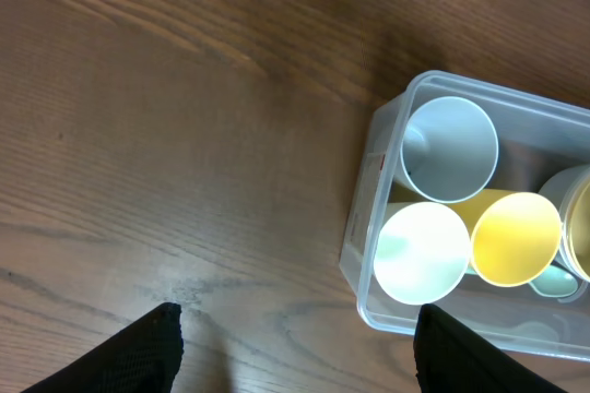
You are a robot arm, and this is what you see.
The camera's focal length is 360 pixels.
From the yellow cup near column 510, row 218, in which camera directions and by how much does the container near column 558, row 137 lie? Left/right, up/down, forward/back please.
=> 2.4 in right / 2.8 in up / 1.2 in forward
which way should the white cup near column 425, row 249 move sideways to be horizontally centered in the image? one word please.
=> left
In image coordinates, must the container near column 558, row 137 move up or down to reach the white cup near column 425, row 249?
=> down
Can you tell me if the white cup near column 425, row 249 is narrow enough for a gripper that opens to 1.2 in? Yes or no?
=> no
